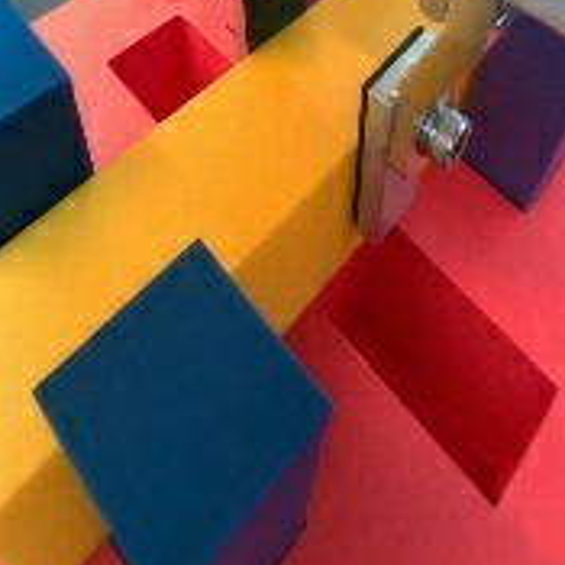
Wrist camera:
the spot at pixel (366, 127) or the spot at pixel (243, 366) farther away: The spot at pixel (366, 127)
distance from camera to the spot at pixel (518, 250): 15 centimeters
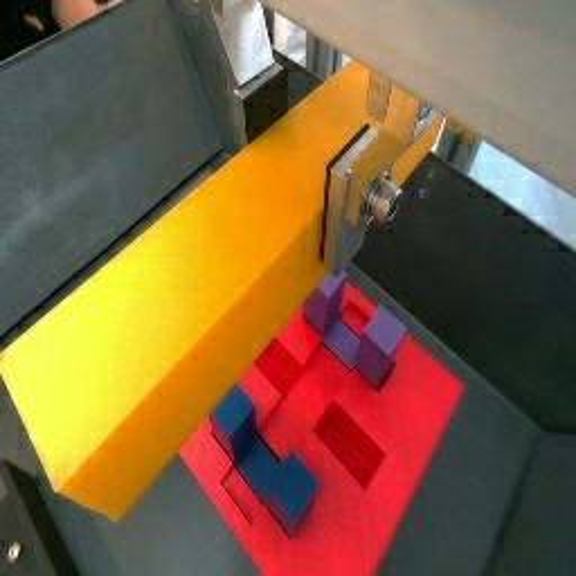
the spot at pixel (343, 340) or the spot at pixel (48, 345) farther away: The spot at pixel (343, 340)
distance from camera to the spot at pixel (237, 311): 11 centimeters
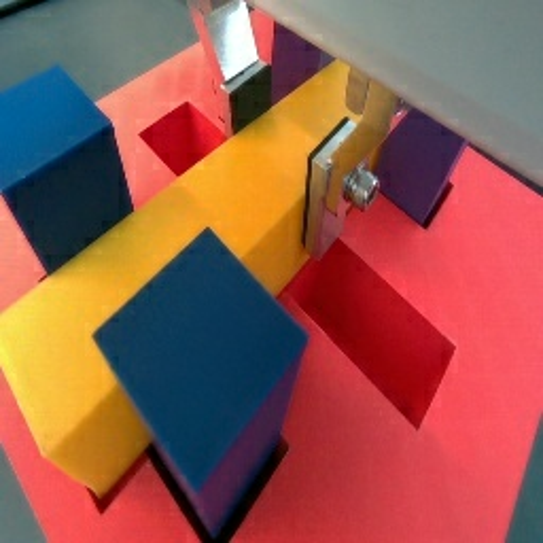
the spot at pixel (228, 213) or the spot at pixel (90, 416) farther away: The spot at pixel (228, 213)
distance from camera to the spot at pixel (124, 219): 10 centimeters
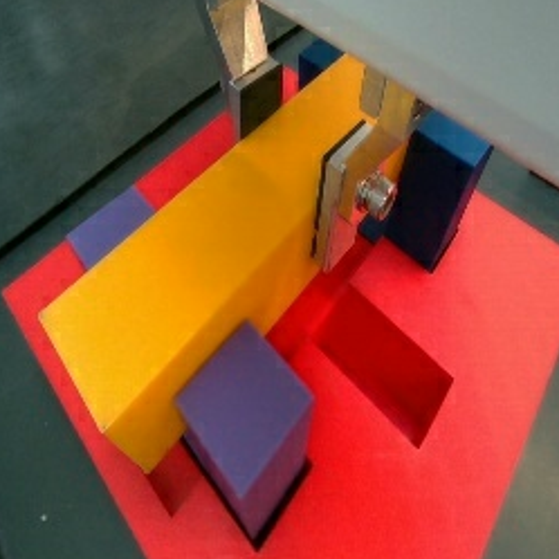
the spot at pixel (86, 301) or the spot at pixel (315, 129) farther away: The spot at pixel (315, 129)
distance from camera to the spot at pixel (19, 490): 19 centimeters
